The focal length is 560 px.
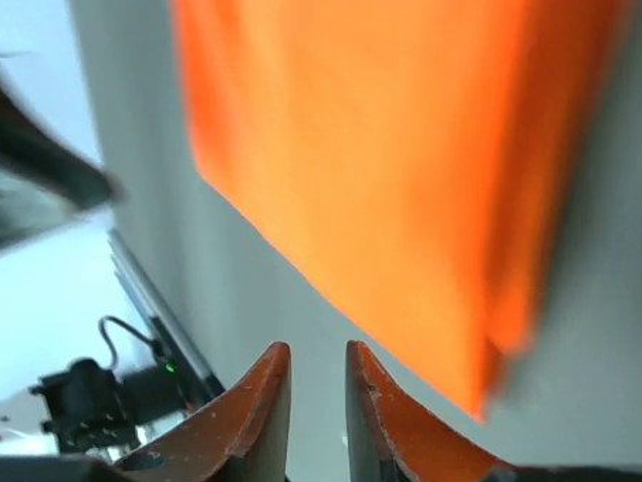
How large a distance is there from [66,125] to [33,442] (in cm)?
40.9

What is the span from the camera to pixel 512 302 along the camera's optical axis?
0.518 feet

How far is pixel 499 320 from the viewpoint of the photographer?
162 mm

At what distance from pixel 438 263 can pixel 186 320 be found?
17.51 inches

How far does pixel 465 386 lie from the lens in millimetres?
184

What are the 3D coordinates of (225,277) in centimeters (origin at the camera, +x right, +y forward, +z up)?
(-7.4, 43.0, -2.9)

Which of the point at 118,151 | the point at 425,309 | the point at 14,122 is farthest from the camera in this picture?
the point at 118,151

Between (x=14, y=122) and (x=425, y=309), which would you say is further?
(x=14, y=122)

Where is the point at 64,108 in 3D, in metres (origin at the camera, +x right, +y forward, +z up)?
(-0.329, 0.728, 0.169)

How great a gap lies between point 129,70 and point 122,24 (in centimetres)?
3.8

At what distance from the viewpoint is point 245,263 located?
0.385 metres

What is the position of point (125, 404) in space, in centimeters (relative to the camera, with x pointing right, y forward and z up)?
(-20.9, 58.7, -17.5)

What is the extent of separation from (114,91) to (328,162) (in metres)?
0.433

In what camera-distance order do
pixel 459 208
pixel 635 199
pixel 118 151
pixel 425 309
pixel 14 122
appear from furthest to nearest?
pixel 118 151
pixel 14 122
pixel 425 309
pixel 459 208
pixel 635 199

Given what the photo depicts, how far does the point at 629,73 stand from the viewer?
131 mm

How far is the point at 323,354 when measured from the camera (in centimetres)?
31.5

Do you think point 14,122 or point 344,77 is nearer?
point 344,77

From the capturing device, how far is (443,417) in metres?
0.229

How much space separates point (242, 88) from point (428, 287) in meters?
0.136

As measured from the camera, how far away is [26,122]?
28.7 cm

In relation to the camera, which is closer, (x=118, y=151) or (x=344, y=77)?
(x=344, y=77)

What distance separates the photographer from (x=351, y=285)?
0.728ft

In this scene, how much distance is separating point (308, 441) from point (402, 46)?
28.8cm
